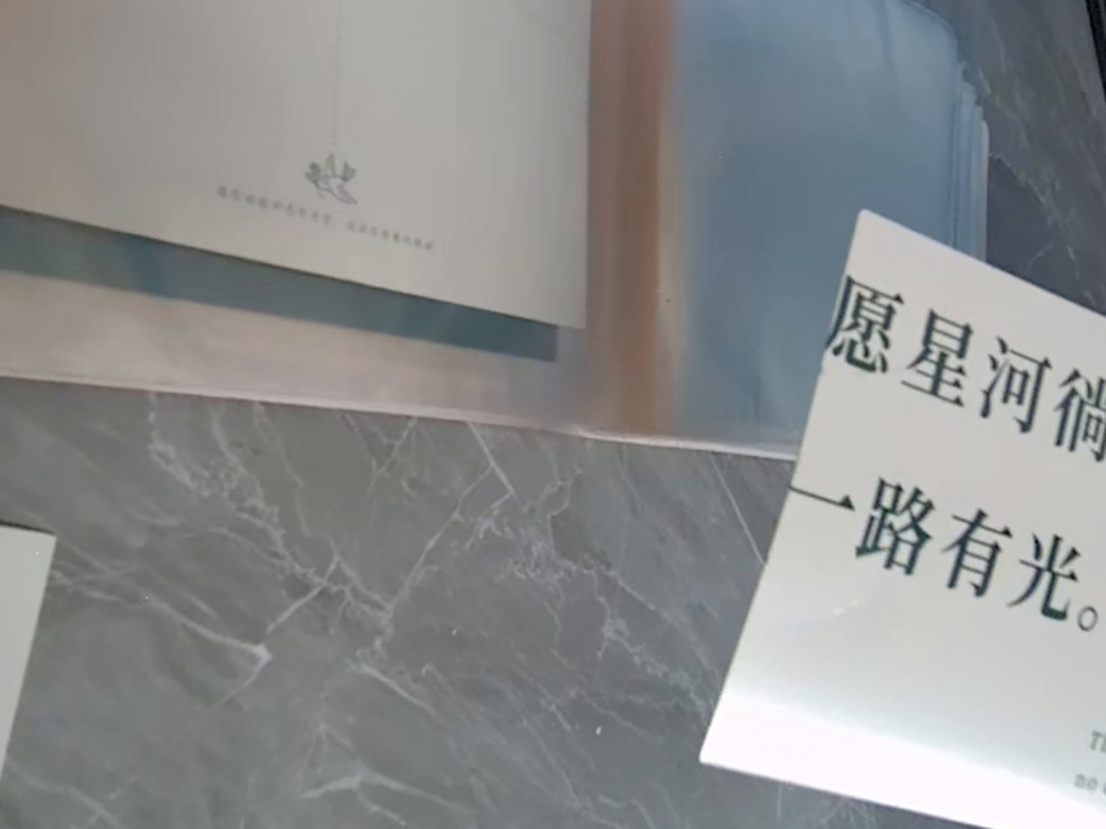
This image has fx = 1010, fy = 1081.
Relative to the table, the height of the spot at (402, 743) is 0.00 m.
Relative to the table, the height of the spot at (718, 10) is 0.02 m.
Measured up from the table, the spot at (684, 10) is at 0.02 m.
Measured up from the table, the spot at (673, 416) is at 0.02 m.
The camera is 0.18 m above the table.
